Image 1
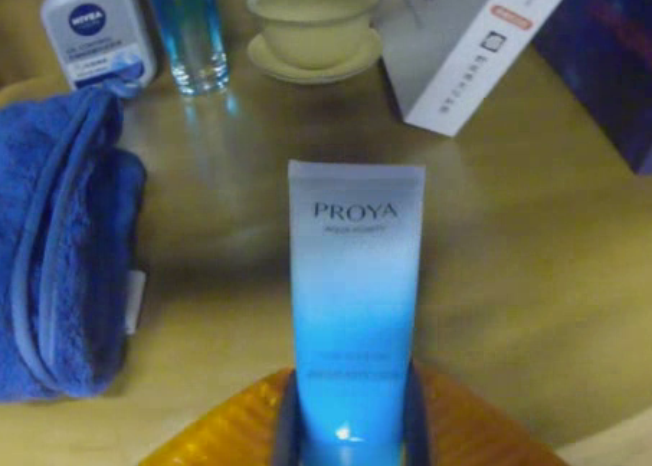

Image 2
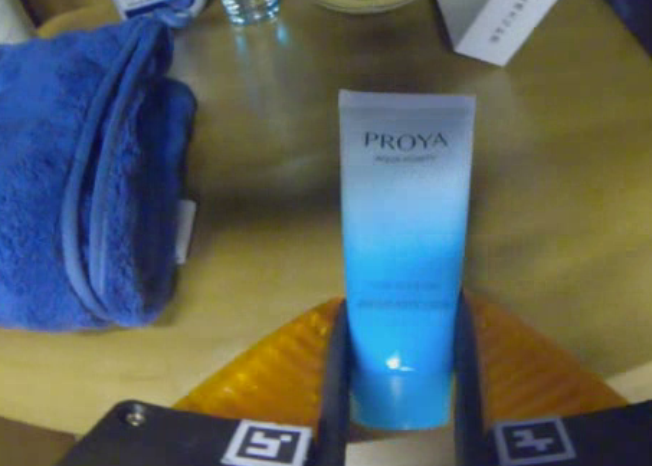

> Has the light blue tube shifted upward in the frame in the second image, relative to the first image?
yes
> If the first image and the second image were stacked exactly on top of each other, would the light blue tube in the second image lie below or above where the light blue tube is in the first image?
above
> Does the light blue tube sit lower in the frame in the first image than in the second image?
yes
